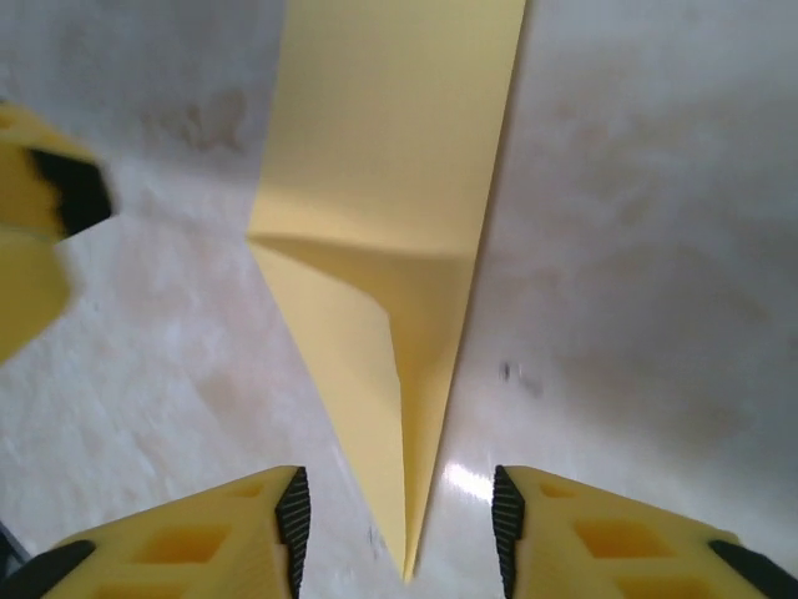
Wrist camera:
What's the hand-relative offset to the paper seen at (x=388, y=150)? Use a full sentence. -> Measured from the fingertips in the gripper frame, the paper seen at (x=388, y=150) lies 0.4 centimeters to the left, 4.8 centimeters up and 9.9 centimeters forward.
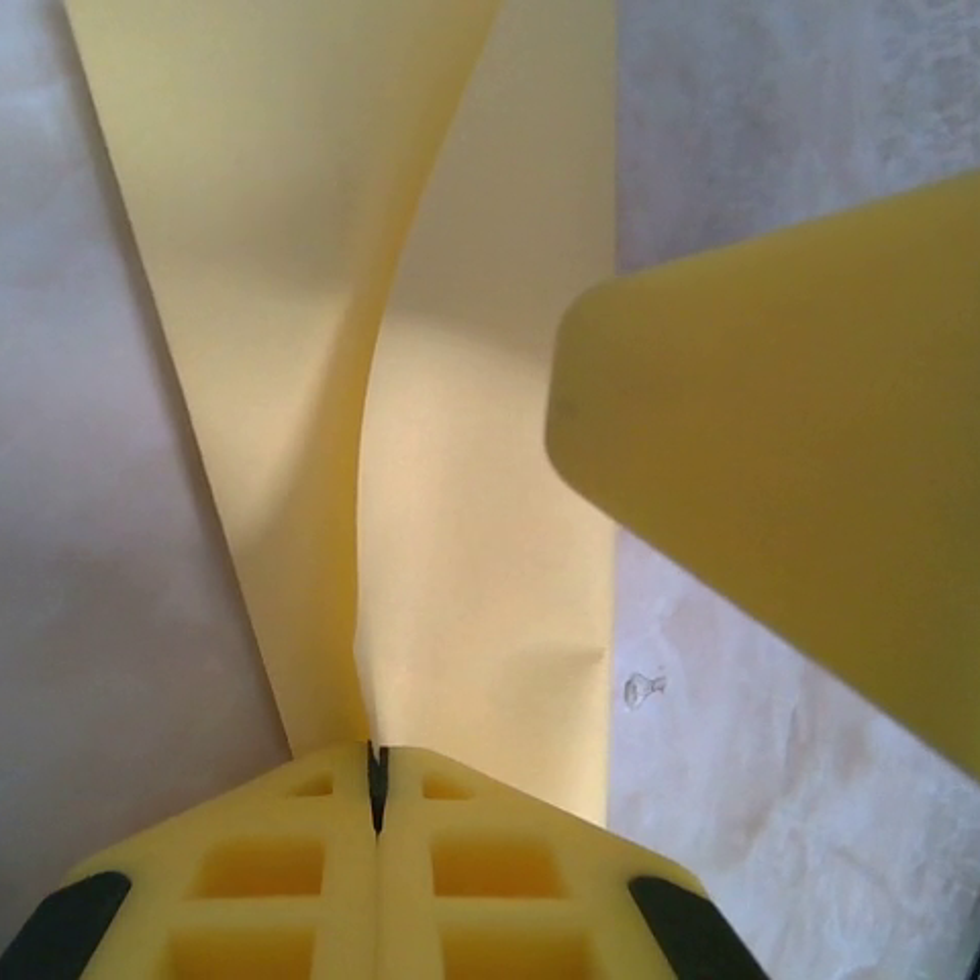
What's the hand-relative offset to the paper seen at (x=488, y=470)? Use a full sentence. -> Measured from the fingertips in the gripper frame, the paper seen at (x=488, y=470) lies 1.5 centimeters to the right, 2.6 centimeters up and 3.4 centimeters forward.
